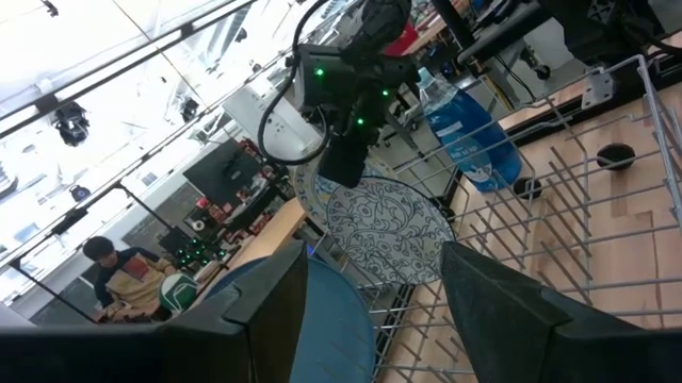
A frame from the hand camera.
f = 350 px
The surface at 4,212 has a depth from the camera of 10.5 feet.
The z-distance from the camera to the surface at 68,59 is 8.9 feet.
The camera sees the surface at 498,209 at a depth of 2.1 feet.
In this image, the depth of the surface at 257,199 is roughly 10.1 feet.
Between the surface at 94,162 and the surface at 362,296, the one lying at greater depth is the surface at 94,162.
